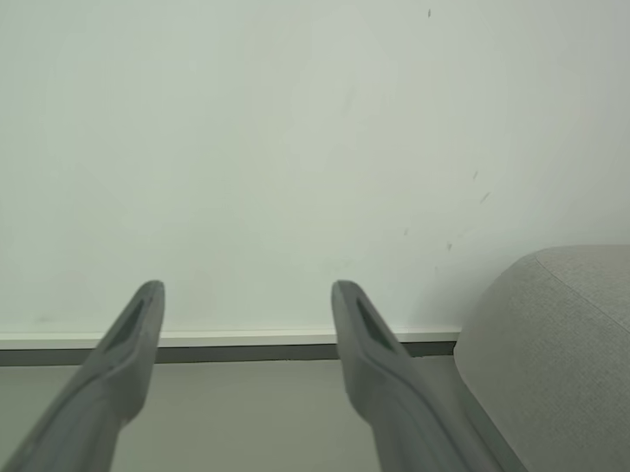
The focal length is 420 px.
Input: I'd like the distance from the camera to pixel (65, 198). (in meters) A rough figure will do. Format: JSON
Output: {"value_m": 0.55}
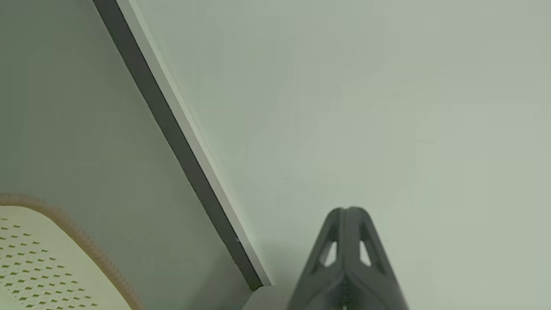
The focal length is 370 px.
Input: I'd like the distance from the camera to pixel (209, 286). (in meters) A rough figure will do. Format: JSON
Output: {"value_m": 0.80}
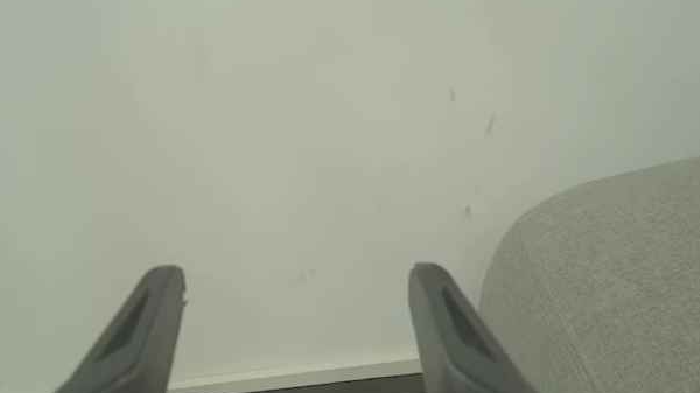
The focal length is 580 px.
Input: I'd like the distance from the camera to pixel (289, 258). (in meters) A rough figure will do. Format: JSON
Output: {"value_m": 0.65}
